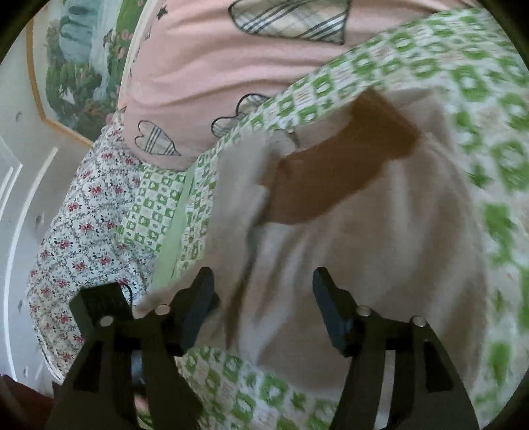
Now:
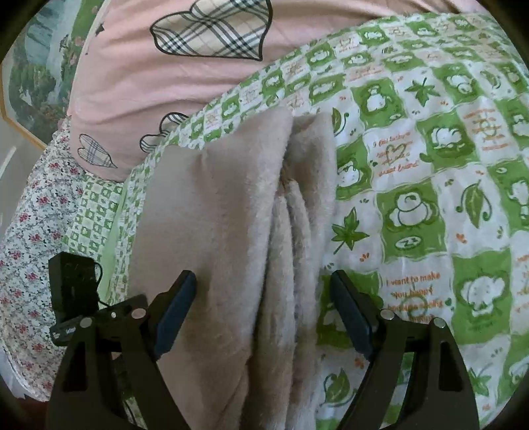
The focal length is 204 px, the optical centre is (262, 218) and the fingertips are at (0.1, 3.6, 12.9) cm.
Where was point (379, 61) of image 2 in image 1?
[455, 50]
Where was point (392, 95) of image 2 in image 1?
[477, 78]
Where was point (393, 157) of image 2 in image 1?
[491, 122]
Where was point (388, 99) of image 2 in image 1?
[476, 81]
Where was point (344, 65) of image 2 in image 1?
[428, 52]
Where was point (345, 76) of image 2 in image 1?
[436, 61]
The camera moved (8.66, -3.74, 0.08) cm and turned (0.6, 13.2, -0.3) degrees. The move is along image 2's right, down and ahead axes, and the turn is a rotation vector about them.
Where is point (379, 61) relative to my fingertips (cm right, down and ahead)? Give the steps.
Same point in image 1: (455, 50)
Lens distortion: too large to triangulate
Depth by eye ~ 13.0 cm
Right of the camera ~ 11.5 cm
Down from the camera ~ -15.4 cm
Offset = (right, down, depth) - fingertips = (11.5, -15.4, 13.0) - (0.1, 3.6, 12.9) = (11.4, -19.0, 0.1) cm
Is that point where the fingertips would close? no
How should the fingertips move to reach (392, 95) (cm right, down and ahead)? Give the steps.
Same point in image 1: (477, 78)
Lens distortion: too large to triangulate
Depth by eye ~ 11.3 cm
Right of the camera ~ 10.1 cm
Down from the camera ~ -9.6 cm
Offset = (right, down, depth) - fingertips = (10.1, -9.6, 11.3) - (0.1, 3.6, 12.9) = (10.0, -13.2, -1.6) cm
Is that point where the fingertips would close? no
